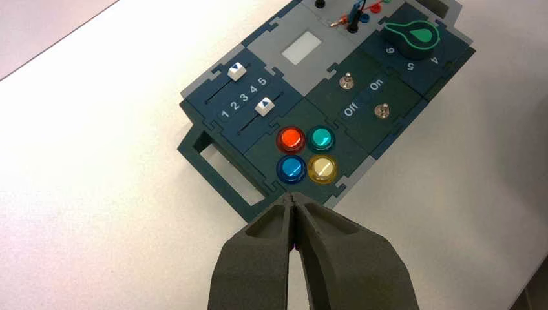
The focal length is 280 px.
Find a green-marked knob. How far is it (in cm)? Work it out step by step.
Location: (413, 37)
Endpoints: (410, 22), (413, 59)
Size in the image = √((413 - 410)² + (59 - 22)²) = 37 px
Real size ≈ 4.4 cm
Depth = focal length × real size / size in the image = 280 × 4.4 / 37 = 33.3 cm
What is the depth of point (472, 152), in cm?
39.9
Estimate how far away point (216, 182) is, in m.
0.307
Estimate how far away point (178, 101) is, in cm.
42.4
